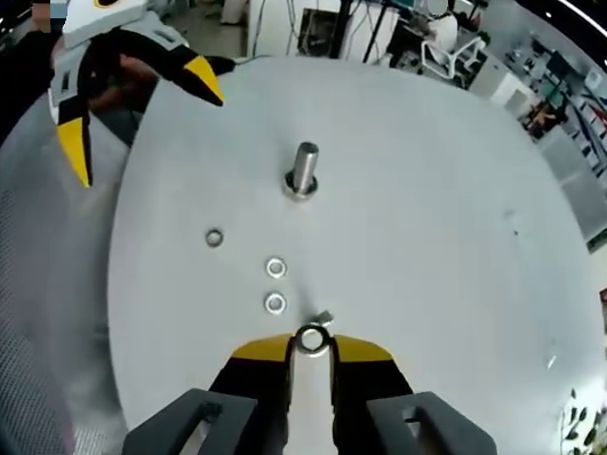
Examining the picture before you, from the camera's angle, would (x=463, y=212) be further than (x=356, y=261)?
Yes

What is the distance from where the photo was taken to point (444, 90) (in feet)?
1.629

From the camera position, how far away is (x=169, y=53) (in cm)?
13.3

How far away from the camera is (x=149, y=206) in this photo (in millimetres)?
228

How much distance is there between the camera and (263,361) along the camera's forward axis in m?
0.076

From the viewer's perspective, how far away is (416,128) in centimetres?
36.5

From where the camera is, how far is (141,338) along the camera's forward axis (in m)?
0.166

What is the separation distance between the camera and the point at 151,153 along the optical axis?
0.857 feet

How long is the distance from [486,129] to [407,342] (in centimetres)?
57.3

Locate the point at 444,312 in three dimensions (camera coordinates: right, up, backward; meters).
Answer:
(0.153, -0.092, -0.221)

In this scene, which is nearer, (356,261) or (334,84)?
(356,261)

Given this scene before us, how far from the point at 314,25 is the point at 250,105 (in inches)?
94.83

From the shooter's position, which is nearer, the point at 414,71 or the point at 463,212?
the point at 463,212

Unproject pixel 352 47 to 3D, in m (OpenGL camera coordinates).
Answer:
(0.396, 1.458, -1.535)

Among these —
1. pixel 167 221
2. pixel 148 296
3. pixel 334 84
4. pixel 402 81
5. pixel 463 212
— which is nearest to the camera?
pixel 148 296

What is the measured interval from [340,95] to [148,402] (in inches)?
19.44

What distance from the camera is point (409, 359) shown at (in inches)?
7.65

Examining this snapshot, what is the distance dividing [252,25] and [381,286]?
7.018ft

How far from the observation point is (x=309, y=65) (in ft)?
1.369

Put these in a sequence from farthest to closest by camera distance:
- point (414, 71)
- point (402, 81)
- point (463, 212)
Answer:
point (414, 71) > point (402, 81) > point (463, 212)

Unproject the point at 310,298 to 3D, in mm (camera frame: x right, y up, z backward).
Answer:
(6, -64, -211)

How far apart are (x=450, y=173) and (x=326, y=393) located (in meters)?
0.350

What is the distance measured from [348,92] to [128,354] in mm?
489
